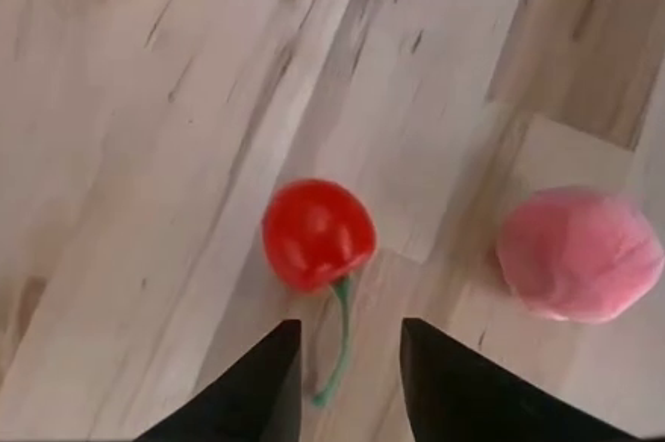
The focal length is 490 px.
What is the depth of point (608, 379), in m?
0.12
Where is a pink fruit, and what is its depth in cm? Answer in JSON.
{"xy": [579, 247], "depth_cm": 10.2}
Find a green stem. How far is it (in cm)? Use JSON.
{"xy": [343, 285], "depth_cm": 12.0}
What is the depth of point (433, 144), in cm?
12.8
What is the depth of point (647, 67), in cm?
13.4
